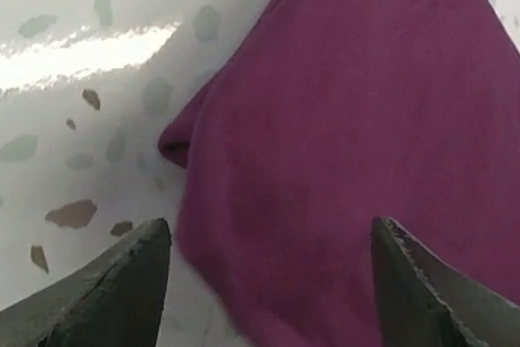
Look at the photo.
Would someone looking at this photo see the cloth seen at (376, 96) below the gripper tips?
no
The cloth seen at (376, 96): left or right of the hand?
right
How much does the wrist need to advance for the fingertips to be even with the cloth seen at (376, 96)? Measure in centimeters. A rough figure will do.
~11 cm
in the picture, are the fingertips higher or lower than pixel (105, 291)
higher
